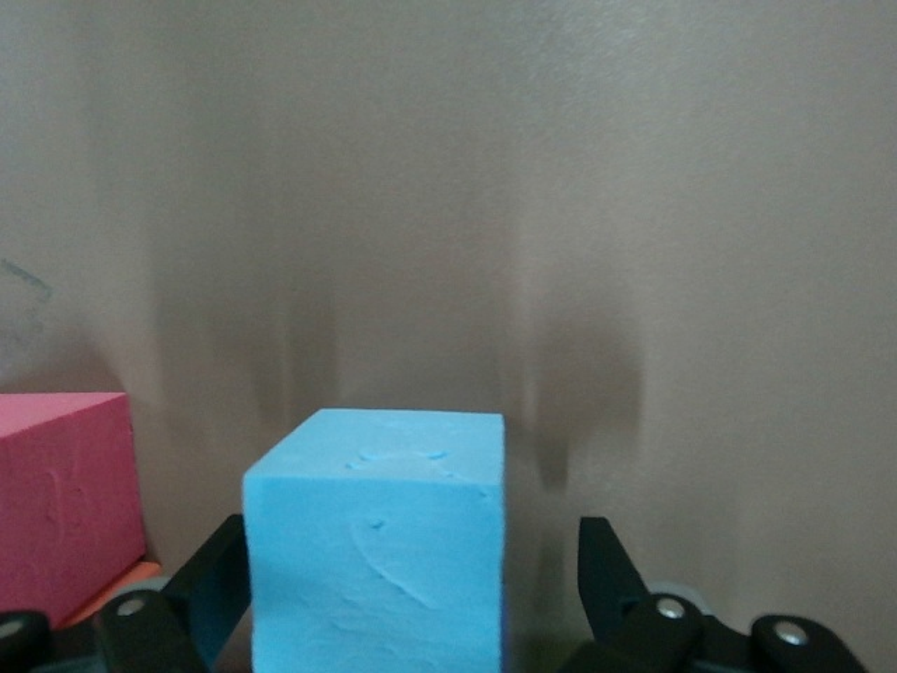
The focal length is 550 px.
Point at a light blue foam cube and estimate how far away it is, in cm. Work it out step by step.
Location: (374, 508)
Edge pixels: (248, 541), (502, 541)
Size in the image = 502 − 248 = 254 px
Physical size ≈ 5.5 cm
Depth = focal length × physical size ÷ size in the image = 550 × 5.5 ÷ 254 = 11.9 cm
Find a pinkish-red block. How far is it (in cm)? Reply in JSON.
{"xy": [70, 501], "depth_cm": 16.0}
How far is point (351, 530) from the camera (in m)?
0.115
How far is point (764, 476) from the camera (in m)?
0.172
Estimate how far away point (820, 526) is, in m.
0.172
